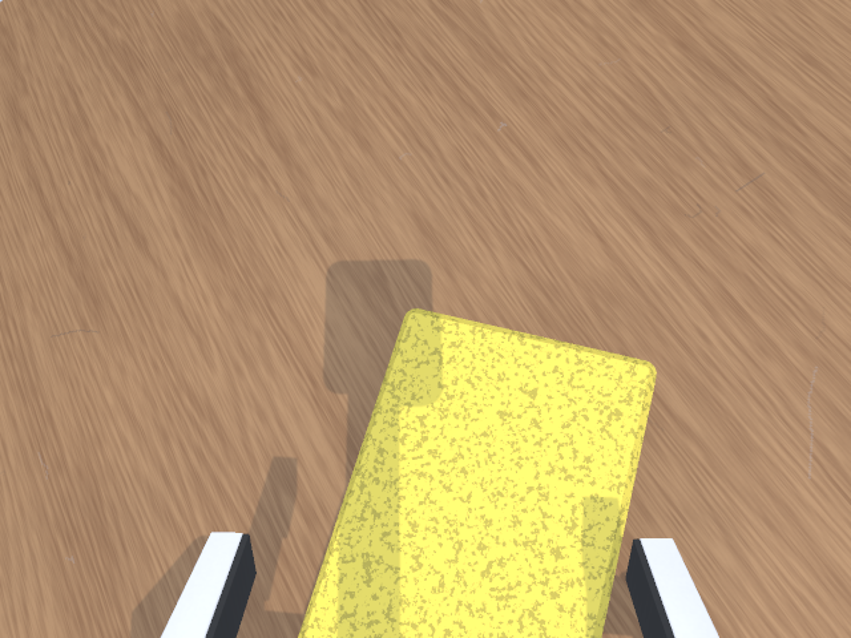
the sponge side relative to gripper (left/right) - right
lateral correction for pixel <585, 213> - right
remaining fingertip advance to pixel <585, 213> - 11 cm
